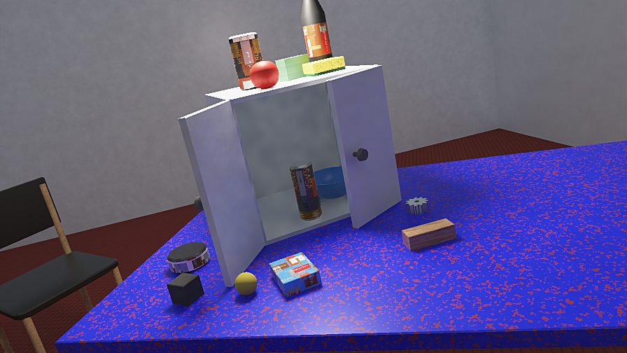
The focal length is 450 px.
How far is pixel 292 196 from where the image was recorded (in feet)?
4.079

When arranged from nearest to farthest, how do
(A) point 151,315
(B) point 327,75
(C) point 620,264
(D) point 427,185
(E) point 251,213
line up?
(C) point 620,264, (A) point 151,315, (E) point 251,213, (B) point 327,75, (D) point 427,185

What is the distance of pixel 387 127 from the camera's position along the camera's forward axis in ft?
3.345

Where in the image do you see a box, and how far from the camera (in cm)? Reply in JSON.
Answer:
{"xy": [294, 274], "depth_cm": 78.5}

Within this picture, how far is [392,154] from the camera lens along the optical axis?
1.042 metres

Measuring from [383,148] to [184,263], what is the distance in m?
0.494

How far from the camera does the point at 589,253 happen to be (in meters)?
0.718

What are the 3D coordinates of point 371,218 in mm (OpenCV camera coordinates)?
(129, 94, 1003)

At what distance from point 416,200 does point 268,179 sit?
0.454m

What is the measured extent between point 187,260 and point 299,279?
0.280 metres

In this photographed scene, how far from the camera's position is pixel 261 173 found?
1273 millimetres

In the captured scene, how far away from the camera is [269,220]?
3.613 ft

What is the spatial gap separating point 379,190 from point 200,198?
1.333ft

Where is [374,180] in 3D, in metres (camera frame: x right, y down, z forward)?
(0.136, 0.009, 1.002)

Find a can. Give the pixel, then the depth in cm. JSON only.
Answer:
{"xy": [306, 190], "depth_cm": 102.7}

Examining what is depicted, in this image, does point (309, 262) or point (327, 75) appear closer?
point (309, 262)

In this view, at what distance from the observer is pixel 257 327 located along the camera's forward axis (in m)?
0.703

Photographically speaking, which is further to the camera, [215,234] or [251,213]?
[251,213]

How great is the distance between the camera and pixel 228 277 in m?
0.831

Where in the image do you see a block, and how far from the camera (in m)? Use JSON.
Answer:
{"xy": [185, 289], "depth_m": 0.797}
